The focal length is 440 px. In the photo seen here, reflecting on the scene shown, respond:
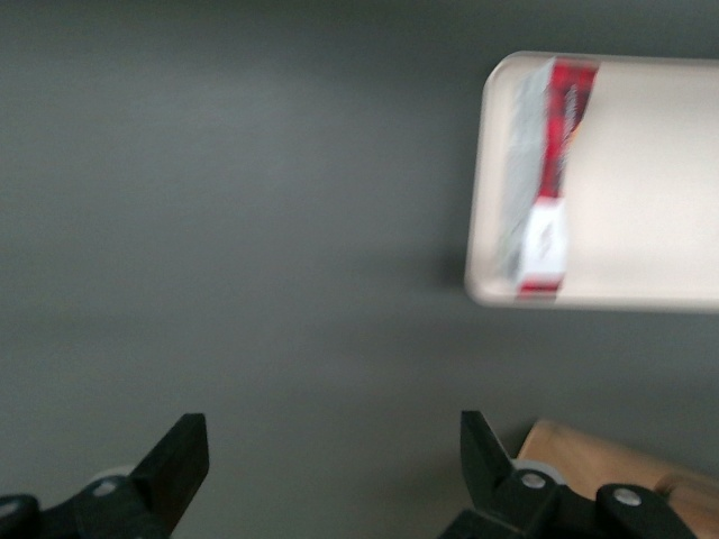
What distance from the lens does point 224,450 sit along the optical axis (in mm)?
554

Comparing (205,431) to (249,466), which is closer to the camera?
(205,431)

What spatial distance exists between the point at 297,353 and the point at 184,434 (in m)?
0.397

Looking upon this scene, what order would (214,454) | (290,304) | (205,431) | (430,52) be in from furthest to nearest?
(214,454), (290,304), (430,52), (205,431)

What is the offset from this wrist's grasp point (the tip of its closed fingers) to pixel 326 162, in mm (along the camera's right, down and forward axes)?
(-27, -175, 309)

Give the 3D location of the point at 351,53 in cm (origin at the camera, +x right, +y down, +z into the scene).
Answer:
(-1.2, -22.9, 44.7)

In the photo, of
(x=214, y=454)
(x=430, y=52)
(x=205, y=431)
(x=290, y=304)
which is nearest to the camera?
(x=205, y=431)

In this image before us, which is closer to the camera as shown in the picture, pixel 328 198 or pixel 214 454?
pixel 328 198

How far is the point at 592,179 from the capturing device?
48.4 centimetres

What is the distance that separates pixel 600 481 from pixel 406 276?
307mm

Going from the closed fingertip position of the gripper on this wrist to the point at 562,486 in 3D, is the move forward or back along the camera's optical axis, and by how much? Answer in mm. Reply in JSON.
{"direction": "back", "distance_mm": 61}

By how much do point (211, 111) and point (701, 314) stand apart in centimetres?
62.0

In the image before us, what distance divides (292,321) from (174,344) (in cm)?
14.4

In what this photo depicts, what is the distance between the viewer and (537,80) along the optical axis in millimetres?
397

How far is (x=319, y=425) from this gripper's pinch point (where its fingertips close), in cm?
41.2

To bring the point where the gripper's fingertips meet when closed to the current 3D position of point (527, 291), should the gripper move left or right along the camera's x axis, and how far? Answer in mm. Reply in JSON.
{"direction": "right", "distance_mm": 174}

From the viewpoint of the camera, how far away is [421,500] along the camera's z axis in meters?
0.583

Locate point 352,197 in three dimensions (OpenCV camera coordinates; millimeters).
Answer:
(-12, -87, 482)

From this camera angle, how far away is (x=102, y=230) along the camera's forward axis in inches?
18.98

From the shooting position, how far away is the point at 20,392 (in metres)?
0.526

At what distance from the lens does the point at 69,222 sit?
1.570 feet

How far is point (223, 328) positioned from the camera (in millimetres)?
514

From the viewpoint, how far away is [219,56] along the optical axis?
44.4cm

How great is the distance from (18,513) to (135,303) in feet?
1.478

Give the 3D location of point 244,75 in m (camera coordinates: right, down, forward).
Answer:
(-0.122, -0.207, 0.449)

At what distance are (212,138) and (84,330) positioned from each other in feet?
0.897

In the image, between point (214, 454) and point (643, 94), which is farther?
point (214, 454)
